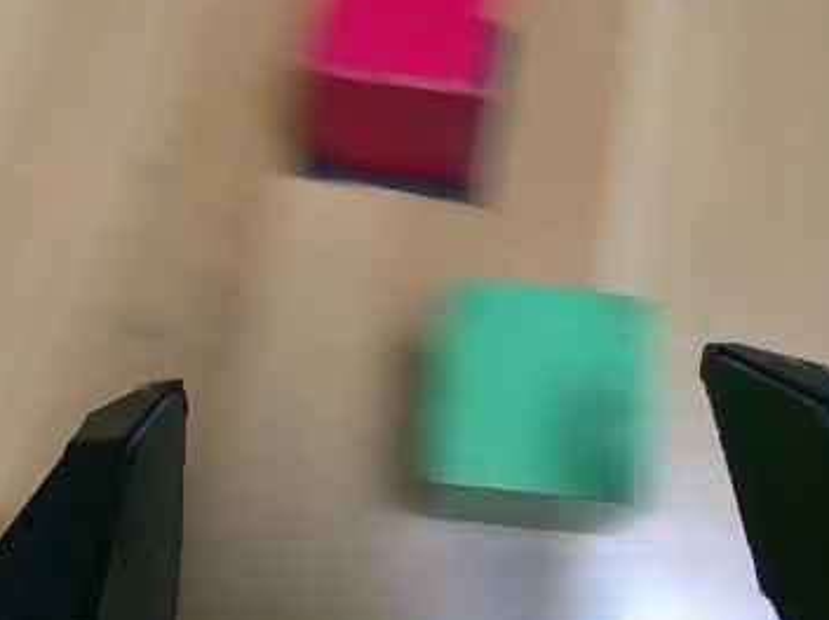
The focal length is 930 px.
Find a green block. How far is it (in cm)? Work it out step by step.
Pixel: (534, 388)
Edge pixels: (528, 498), (541, 285)
Apparent span = sqrt((541 - 528)^2 + (498 - 285)^2) = 213 px
Real span ≈ 4.0 cm
Distance from the camera = focal length * real span / apparent span = 930 * 4.0 / 213 = 17.5 cm
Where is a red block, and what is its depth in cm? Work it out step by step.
Pixel: (405, 36)
Edge pixels: (314, 48), (494, 67)
Apparent span = sqrt((494 - 314)^2 + (67 - 48)^2) = 181 px
Real span ≈ 3.9 cm
Distance from the camera = focal length * real span / apparent span = 930 * 3.9 / 181 = 20.0 cm
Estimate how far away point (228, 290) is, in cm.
21.5
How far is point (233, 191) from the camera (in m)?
0.223
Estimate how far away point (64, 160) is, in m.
0.228
